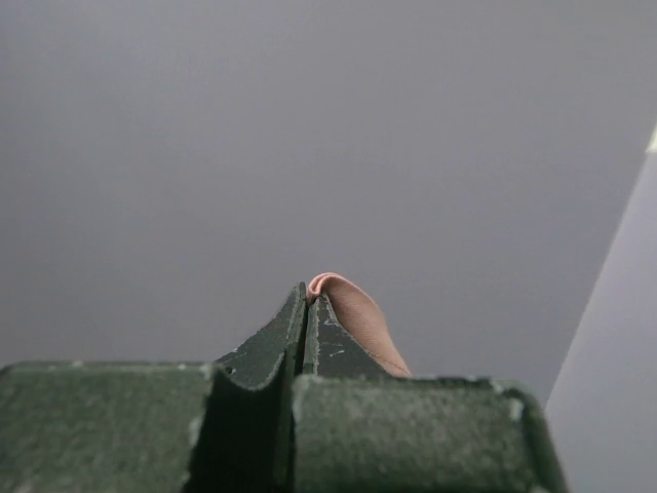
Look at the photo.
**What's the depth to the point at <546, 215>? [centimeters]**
Its depth is about 82.3 cm.

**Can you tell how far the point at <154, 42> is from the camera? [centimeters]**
Somewhere near 55.1 cm.

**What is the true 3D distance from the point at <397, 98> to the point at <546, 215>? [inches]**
Roughly 16.2 in.

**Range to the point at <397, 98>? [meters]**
The point at <397, 98> sits about 0.666 m away.

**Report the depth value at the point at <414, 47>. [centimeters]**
Estimated at 64.9 cm.

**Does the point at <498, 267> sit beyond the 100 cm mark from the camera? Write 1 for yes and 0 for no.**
0

